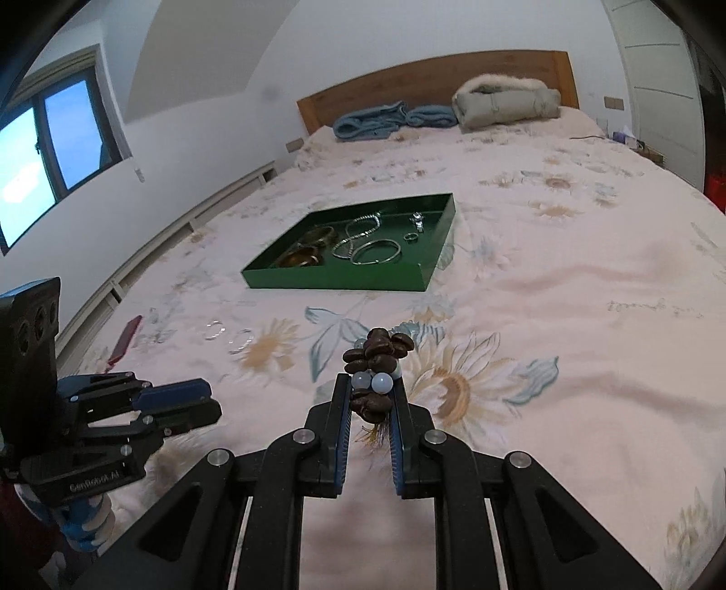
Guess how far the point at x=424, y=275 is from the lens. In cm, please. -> About 29 cm.
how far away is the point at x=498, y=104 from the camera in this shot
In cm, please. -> About 91 cm.
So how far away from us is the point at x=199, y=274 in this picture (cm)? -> About 61 cm.
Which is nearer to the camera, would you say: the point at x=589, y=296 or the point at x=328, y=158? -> The point at x=589, y=296.
